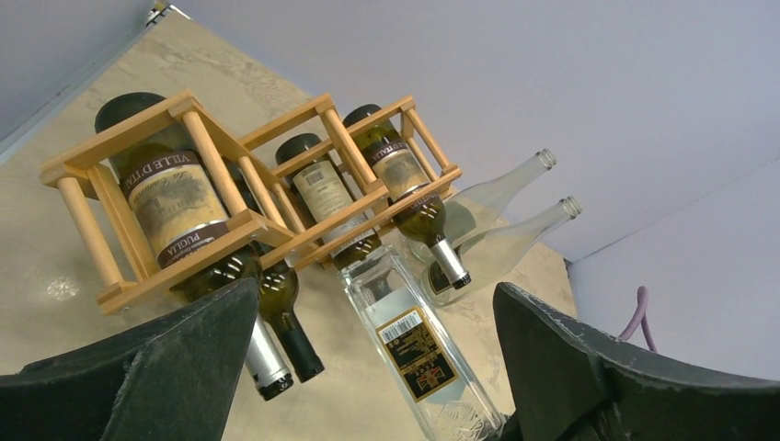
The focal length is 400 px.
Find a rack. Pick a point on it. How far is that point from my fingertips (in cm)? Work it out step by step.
Where the fingertips would meet: pixel (375, 288), depth ≈ 14.8 cm
Rack: pixel (211, 162), depth ≈ 30.3 cm
Ahead = object depth - fingertip depth = 30.3 - 14.8 = 15.5 cm
Right of the fingertips ≈ -13.4 cm
Down from the fingertips ≈ -7.0 cm
Total distance = √(ahead² + right² + down²) = √(15.5² + (-13.4)² + (-7.0)²) = 21.7 cm
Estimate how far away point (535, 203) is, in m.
1.016
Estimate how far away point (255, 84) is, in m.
0.727
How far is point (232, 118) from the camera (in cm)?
65.4
